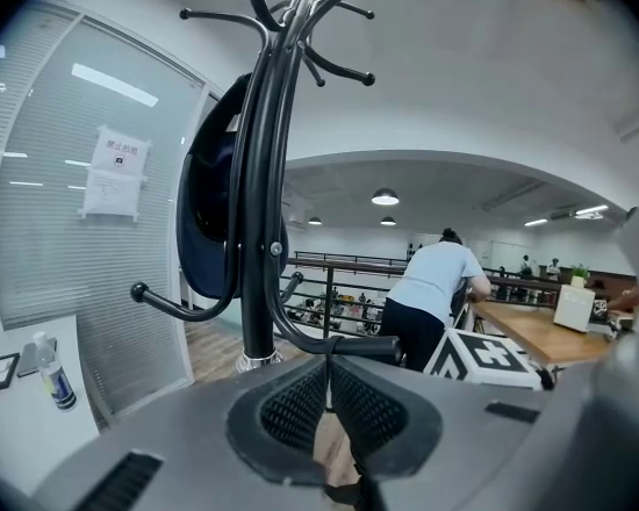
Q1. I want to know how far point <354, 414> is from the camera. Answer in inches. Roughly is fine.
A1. 3 in.

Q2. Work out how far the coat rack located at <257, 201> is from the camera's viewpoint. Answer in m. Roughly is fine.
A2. I'd estimate 0.15 m.

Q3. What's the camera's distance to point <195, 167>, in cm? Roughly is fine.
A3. Its depth is about 15 cm.

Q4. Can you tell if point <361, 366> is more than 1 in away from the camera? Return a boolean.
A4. True

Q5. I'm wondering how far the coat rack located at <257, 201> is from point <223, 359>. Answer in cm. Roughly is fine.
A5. Around 184 cm.

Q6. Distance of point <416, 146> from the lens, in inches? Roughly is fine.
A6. Depth: 56 in.

